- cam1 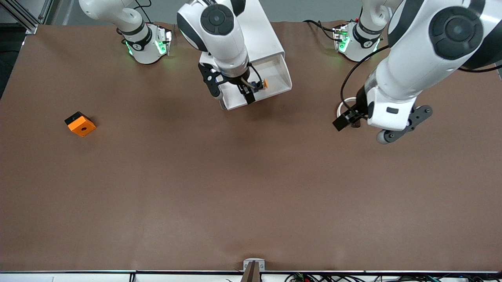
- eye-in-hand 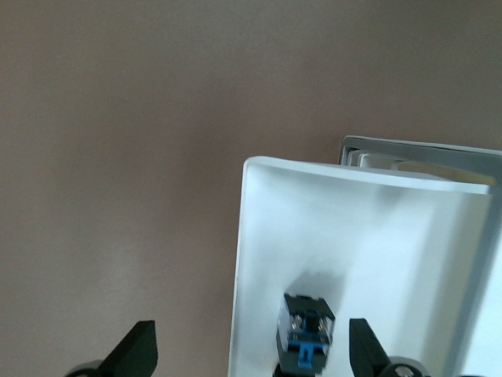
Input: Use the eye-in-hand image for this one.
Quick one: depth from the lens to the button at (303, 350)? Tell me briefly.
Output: 20.0 cm or so.
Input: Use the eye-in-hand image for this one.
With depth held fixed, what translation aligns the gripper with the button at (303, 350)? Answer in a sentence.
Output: Move the gripper 2.9 cm to the right and 3.3 cm down.
